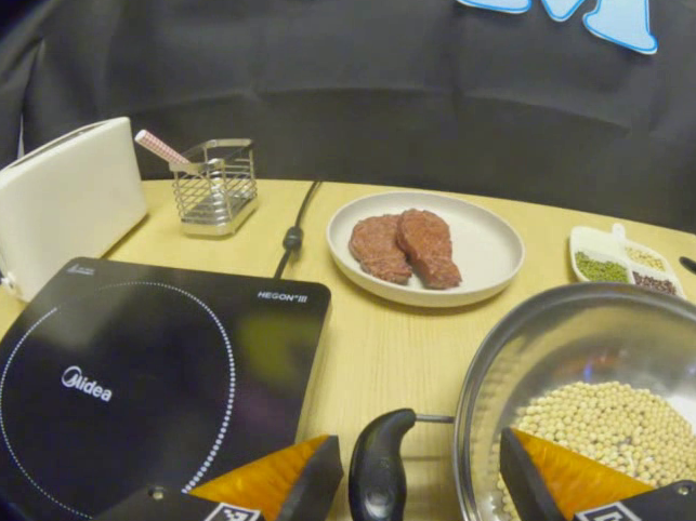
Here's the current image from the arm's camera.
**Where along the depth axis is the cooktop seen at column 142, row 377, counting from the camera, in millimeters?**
178 millimeters.

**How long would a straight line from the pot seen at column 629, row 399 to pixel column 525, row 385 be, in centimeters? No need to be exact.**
10 centimeters.

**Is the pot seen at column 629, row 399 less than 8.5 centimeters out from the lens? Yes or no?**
No.

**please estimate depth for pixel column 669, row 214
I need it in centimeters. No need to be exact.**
47 centimeters.

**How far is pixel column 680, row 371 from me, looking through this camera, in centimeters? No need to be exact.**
17 centimeters.

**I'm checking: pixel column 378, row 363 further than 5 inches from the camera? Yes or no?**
Yes.

